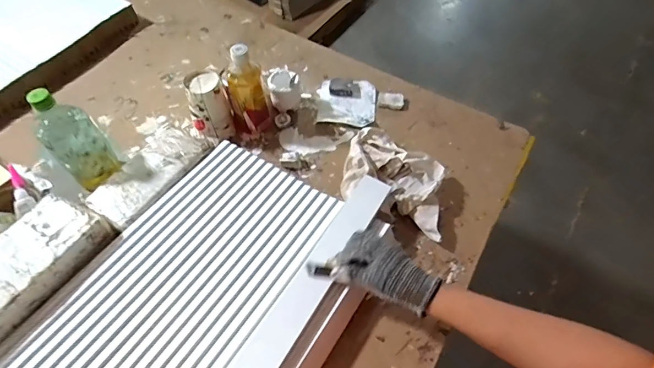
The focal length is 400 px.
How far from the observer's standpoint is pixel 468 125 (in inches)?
33.72

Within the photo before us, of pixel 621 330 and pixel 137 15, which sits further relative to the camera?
pixel 621 330

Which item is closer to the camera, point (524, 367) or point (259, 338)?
point (524, 367)

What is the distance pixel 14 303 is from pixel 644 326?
1740 millimetres

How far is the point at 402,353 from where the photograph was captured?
1.899 feet

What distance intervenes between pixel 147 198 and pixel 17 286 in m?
0.205

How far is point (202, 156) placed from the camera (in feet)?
2.358

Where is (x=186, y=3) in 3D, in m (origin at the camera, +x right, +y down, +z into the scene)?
(-0.379, -0.487, 1.082)

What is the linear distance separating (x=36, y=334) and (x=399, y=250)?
503 millimetres

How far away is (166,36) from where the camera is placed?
1.005 m

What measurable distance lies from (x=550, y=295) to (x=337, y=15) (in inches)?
79.05

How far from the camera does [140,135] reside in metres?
0.836

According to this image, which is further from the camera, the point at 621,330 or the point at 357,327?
the point at 621,330

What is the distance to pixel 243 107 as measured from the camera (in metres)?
0.750

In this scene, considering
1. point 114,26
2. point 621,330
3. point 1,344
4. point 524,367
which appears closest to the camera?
point 524,367

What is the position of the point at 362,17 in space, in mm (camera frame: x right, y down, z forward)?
(238, -1112, 2692)

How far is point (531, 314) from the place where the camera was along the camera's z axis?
0.443m

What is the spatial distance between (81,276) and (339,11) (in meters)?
2.372

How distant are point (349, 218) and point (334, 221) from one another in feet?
0.081

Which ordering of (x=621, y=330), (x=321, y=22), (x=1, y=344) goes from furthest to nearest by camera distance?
(x=321, y=22) → (x=621, y=330) → (x=1, y=344)

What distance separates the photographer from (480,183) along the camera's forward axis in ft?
2.558

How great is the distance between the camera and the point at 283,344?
1.774 feet

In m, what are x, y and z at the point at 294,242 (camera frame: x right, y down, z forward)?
(-0.052, 0.094, 0.648)
